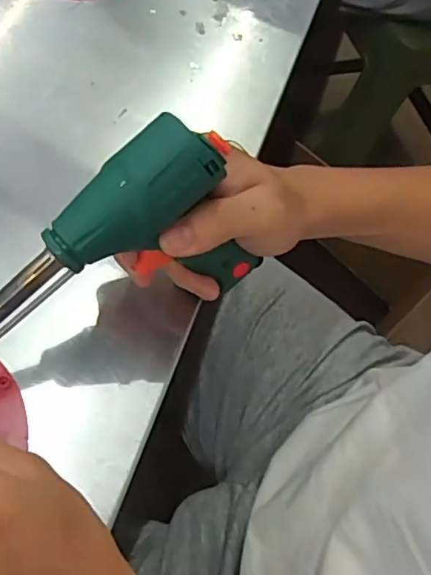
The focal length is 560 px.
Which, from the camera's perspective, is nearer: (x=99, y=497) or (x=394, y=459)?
(x=394, y=459)

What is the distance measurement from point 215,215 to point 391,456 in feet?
0.567

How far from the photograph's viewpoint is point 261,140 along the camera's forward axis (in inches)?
18.18

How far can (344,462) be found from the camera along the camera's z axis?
366 millimetres

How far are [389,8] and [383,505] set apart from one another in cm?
92.6

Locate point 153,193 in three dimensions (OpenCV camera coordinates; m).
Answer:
(-0.029, -0.043, 0.251)

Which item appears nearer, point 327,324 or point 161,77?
point 161,77

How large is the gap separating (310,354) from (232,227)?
0.869 ft

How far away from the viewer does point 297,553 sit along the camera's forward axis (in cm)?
37.3

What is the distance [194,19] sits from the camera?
1.652ft

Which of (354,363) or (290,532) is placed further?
(354,363)

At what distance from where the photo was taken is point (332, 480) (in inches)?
14.46

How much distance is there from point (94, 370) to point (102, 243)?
0.154 meters

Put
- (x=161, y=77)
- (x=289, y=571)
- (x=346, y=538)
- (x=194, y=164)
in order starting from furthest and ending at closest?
(x=161, y=77) > (x=289, y=571) > (x=346, y=538) > (x=194, y=164)

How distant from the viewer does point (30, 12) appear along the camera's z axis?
18.70 inches

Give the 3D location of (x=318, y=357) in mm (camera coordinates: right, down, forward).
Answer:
(84, 59, 522)

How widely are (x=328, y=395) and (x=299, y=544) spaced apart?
155mm

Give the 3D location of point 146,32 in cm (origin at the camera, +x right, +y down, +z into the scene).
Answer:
(-6.4, -23.3, 48.9)

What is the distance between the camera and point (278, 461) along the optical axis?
1.407ft

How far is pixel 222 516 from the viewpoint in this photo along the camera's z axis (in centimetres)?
49.5

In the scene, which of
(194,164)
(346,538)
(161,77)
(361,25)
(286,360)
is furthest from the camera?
(361,25)

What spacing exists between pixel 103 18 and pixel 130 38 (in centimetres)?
3.5

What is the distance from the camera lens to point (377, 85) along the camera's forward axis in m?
1.097
